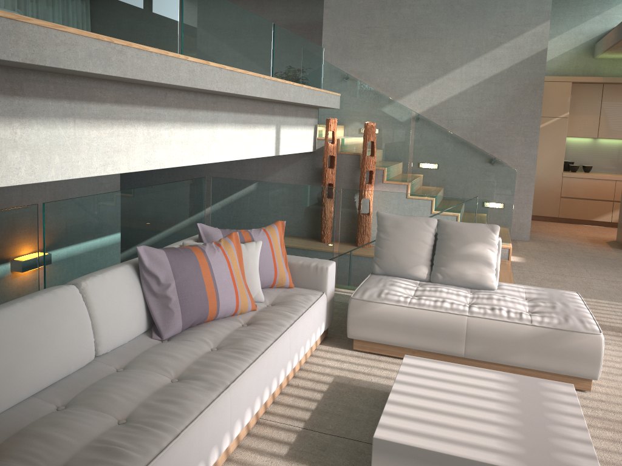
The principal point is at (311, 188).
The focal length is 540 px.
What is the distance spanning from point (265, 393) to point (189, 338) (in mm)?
499

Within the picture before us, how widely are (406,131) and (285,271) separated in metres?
3.69

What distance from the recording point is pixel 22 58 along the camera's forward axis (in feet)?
7.51

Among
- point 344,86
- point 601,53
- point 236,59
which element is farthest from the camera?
point 601,53

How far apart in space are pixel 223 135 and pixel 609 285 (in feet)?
14.2

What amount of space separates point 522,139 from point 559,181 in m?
2.31

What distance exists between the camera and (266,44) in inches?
205

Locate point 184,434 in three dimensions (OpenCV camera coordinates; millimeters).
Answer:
(-480, 934, 2034)

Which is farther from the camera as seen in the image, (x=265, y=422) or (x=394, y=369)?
(x=394, y=369)

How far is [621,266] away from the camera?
6.58m

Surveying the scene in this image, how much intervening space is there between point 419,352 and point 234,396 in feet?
5.29

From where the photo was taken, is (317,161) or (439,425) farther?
(317,161)

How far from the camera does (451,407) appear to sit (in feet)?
8.44

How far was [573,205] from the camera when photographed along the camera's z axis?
9462 millimetres

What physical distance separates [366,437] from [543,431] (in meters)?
0.84

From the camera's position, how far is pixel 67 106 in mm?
2943

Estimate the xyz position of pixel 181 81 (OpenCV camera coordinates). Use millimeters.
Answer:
(-834, -688, 3466)

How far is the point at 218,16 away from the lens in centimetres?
427

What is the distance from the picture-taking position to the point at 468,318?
136 inches

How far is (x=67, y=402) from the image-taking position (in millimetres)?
2233

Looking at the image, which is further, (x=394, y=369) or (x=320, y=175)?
(x=320, y=175)

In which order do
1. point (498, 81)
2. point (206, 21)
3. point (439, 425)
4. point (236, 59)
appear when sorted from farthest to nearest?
point (498, 81) → point (236, 59) → point (206, 21) → point (439, 425)

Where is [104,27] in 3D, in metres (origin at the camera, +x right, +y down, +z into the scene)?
(-1.17, -0.91, 3.04)
